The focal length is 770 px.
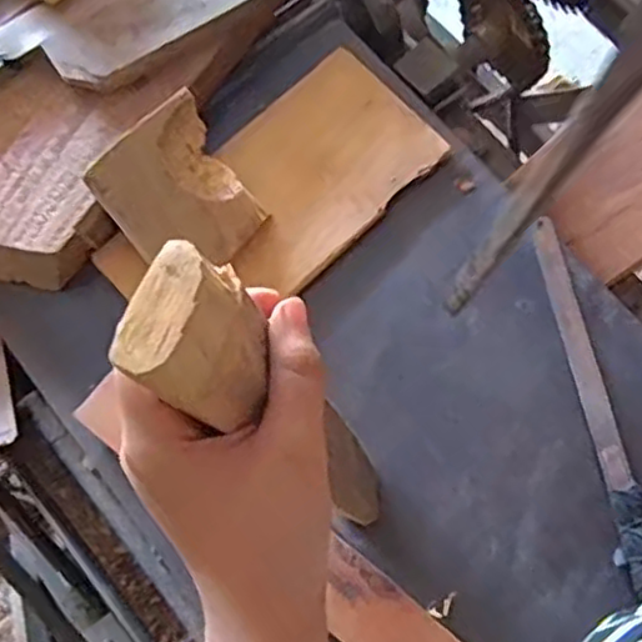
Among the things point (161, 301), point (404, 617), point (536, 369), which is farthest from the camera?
point (536, 369)

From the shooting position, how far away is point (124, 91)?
0.65m

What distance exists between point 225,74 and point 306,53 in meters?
0.08

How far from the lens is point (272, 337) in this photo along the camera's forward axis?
285mm

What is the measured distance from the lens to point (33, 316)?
640 mm

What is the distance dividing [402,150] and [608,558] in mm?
358

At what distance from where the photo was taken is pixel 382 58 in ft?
2.23

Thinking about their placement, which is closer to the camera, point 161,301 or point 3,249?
point 161,301

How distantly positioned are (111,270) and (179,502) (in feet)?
1.31

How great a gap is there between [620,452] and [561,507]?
2.38 inches

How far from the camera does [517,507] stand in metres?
0.57

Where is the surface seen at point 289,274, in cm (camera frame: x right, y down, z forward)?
(-2.5, -3.8, 62.8)

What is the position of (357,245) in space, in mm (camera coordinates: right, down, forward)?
(31, -62, 639)

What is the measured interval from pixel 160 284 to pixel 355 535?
373mm

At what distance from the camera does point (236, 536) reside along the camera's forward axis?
268mm

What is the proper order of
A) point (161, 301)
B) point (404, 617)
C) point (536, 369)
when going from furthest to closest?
1. point (536, 369)
2. point (404, 617)
3. point (161, 301)

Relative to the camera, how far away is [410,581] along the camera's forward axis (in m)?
0.55

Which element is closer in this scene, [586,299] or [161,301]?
[161,301]

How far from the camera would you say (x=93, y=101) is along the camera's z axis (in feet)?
2.10

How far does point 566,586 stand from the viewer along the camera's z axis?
549 millimetres

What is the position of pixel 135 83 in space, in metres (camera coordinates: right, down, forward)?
(-0.153, -0.197, 0.651)

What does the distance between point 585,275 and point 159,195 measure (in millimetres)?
343

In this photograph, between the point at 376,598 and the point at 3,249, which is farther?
the point at 3,249
